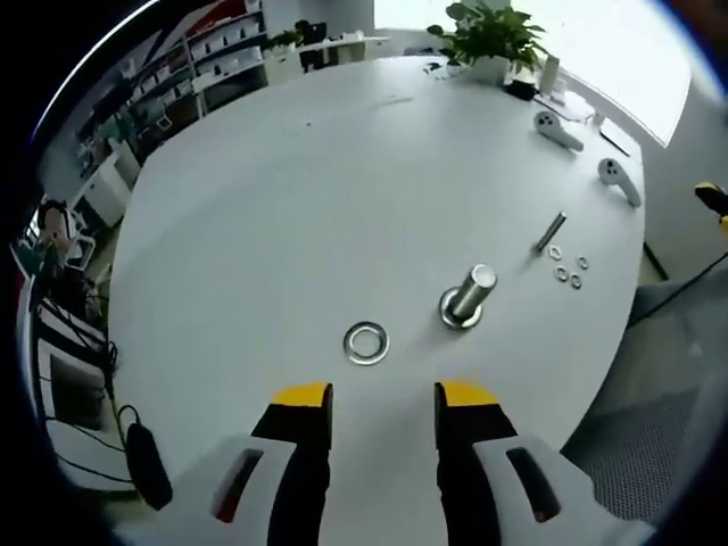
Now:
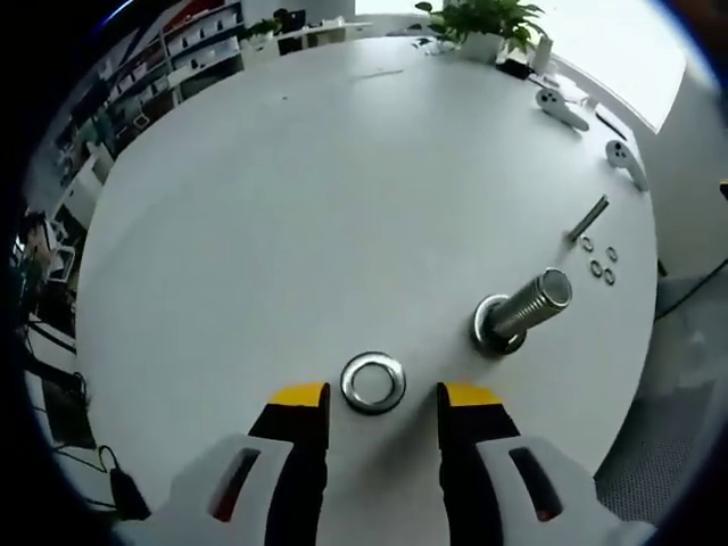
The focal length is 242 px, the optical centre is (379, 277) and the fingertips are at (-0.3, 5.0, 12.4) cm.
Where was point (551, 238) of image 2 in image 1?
[520, 248]
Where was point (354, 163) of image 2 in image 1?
[366, 186]
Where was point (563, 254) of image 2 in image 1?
[530, 262]
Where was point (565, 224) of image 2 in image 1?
[537, 237]
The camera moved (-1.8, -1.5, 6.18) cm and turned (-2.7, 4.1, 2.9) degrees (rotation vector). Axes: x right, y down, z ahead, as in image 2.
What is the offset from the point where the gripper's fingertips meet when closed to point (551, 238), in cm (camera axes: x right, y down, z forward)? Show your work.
Same point in image 1: (520, 248)
Lens distortion: too large to triangulate
Estimated depth ~ 17.2 cm
Right of the camera ~ 15.1 cm
Down from the camera ~ -3.4 cm
From the fingertips = (right, down, depth) - fingertips = (15.1, -3.4, 17.2) - (-0.3, 5.0, 12.4) = (15.4, -8.4, 4.8) cm
Between the fingers? no
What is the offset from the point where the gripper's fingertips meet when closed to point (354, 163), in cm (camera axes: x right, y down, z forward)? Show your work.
Same point in image 1: (366, 186)
Lens distortion: too large to triangulate
Estimated depth ~ 20.5 cm
Right of the camera ~ -2.3 cm
Down from the camera ~ -10.6 cm
From the fingertips = (right, down, depth) - fingertips = (-2.3, -10.6, 20.5) - (-0.3, 5.0, 12.4) = (-2.0, -15.6, 8.1) cm
Between the fingers? no
